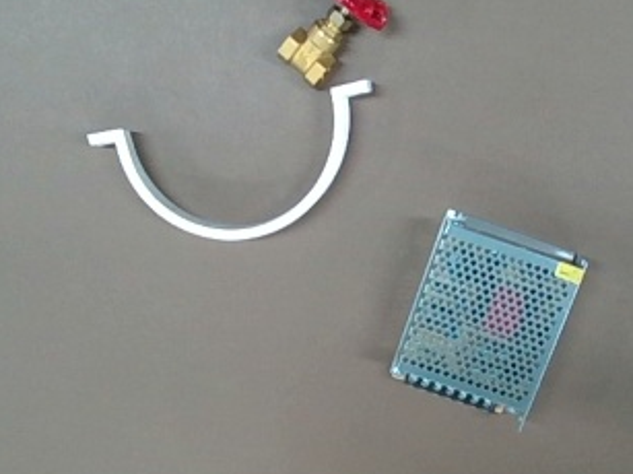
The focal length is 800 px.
1. Judging from the image, how far is the surface at (250, 151) from the surface at (62, 320)? (in millimetres) Number only.
193
2. Give me the range from the camera to the surface at (295, 130). (in millimetres) Number only.
573
3. Estimate the camera's range to the surface at (62, 320). (in millimetres) Number only.
615
4. How far are the surface at (128, 1) and the surface at (295, 130) from each other? (in millimetres) Number only.
145
5. What depth does the camera see the surface at (128, 1) at? (in millimetres) Number only.
574
